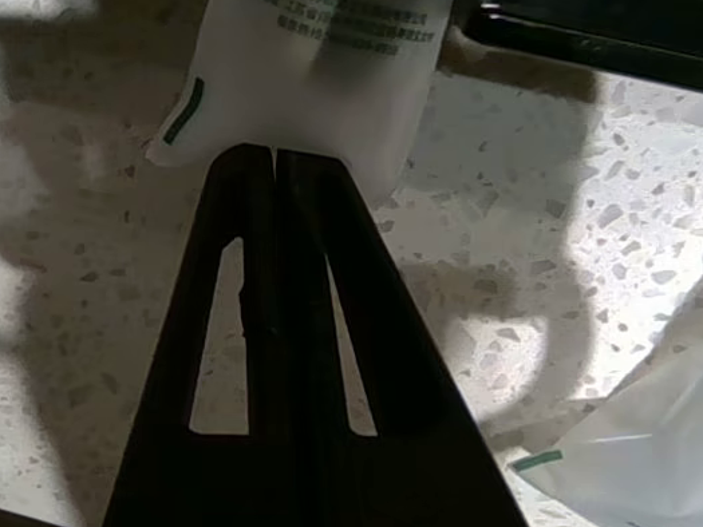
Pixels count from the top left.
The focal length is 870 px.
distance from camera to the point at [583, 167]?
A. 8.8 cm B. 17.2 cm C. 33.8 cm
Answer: B
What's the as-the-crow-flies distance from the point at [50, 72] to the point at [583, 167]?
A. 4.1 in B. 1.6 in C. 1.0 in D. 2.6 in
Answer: A
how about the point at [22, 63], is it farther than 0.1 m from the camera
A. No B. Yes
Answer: B
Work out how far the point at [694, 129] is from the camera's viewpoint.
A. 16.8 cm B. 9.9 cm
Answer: A
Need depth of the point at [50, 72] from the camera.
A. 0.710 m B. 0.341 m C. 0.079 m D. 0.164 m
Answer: D
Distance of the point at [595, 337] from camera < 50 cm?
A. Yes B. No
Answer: A
